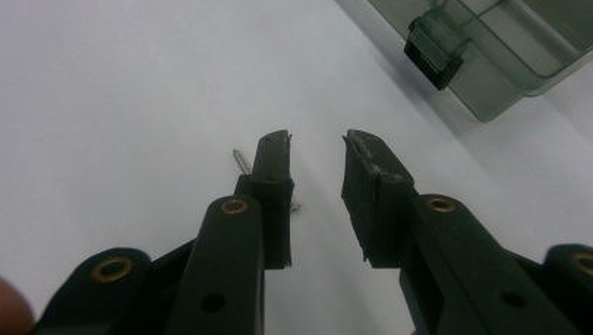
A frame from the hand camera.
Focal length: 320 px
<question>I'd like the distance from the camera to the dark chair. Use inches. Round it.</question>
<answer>I can't tell, because I don't see any dark chair.</answer>
<question>What's the range from the camera to the spot at pixel 413,242, in inches? Round it.</question>
<answer>Close to 3 in.</answer>
<question>Point to the screw, then give the depth in inches.</question>
<answer>242,161, 6 in</answer>
